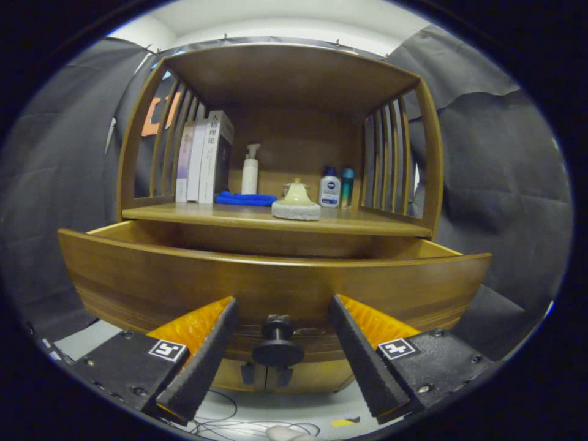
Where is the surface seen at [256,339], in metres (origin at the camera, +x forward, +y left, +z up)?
(0.142, 0.032, -0.122)

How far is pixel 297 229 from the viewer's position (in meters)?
0.261

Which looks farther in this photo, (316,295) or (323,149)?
(323,149)

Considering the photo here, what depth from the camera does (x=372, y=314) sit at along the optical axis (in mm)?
109

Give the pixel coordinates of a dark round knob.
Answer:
(278, 344)

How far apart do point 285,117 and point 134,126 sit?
0.465m

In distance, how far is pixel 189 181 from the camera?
0.422 meters

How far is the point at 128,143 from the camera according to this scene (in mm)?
211

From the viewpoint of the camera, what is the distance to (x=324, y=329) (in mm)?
149

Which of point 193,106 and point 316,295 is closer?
point 316,295

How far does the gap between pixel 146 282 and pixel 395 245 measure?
395 millimetres

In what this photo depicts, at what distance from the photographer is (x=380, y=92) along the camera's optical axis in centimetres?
36.2

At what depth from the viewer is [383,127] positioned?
43.7 centimetres

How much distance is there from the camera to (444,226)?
2.232 feet

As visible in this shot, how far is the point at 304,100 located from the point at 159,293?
0.620 metres

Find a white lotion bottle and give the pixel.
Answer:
(329, 189)

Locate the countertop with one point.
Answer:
(376, 222)

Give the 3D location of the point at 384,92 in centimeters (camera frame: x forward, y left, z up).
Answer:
(36.0, -24.1, 38.0)

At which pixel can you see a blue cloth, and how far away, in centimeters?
(245,198), 44.8 centimeters

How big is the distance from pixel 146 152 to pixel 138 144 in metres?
0.730

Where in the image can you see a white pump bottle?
[250, 171]

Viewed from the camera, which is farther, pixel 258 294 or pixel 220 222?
pixel 220 222
